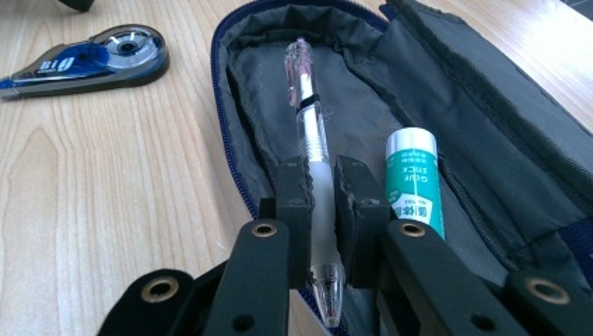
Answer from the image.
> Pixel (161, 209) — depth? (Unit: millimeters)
153
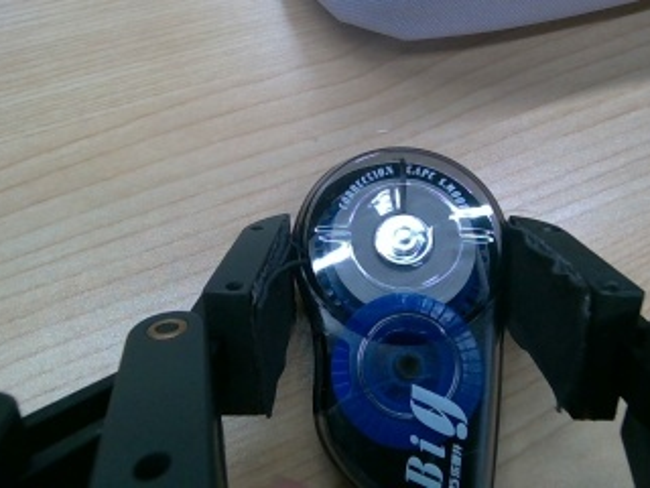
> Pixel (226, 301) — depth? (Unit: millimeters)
69
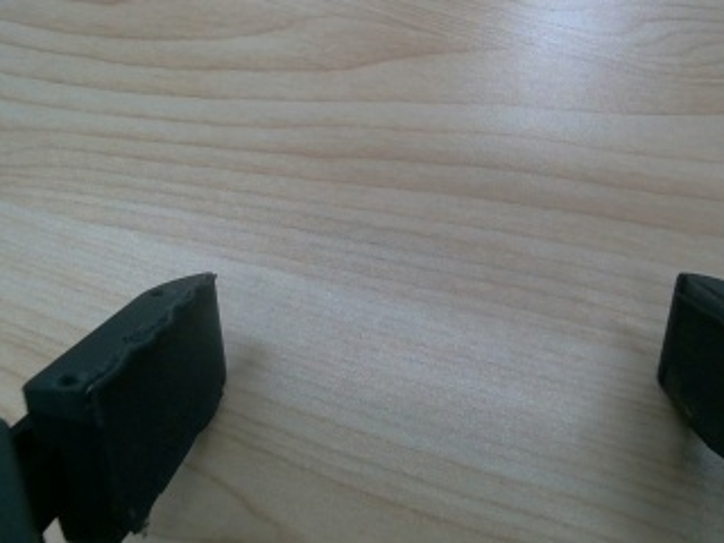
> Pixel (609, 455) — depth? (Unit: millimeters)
90
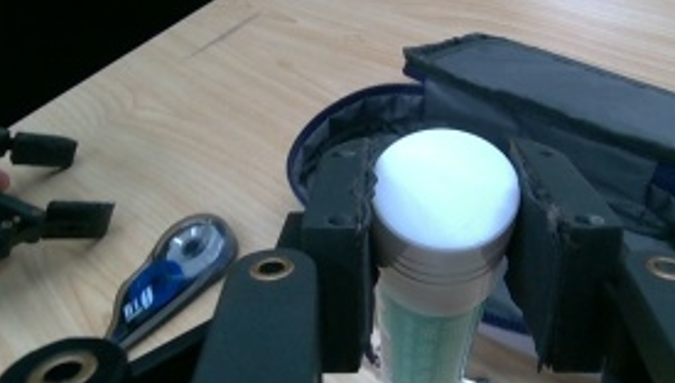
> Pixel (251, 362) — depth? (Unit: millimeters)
58
